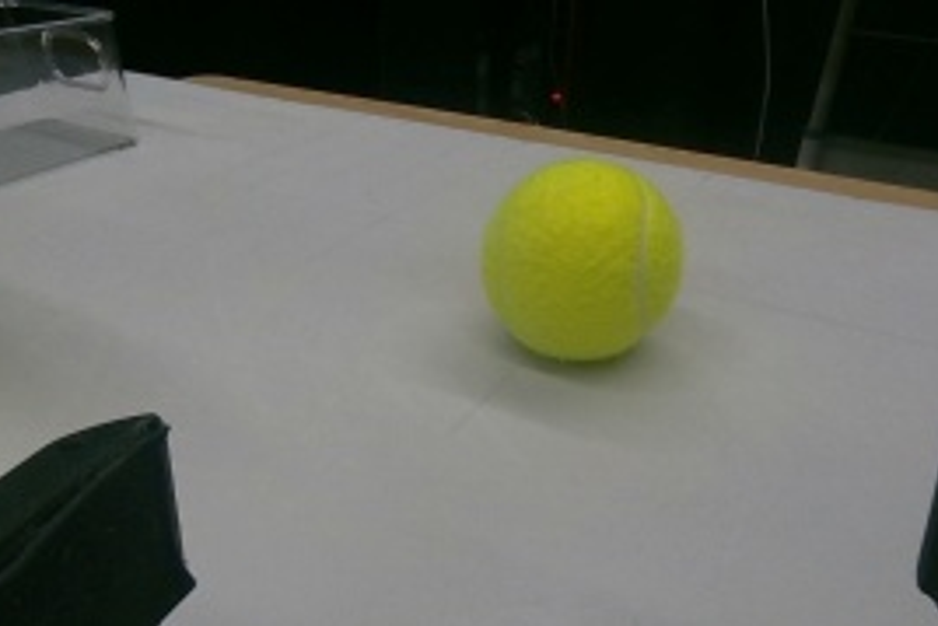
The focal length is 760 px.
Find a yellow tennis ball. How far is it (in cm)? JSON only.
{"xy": [582, 243], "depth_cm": 22.7}
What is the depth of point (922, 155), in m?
1.384
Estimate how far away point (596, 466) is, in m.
0.224
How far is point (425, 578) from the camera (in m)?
0.187
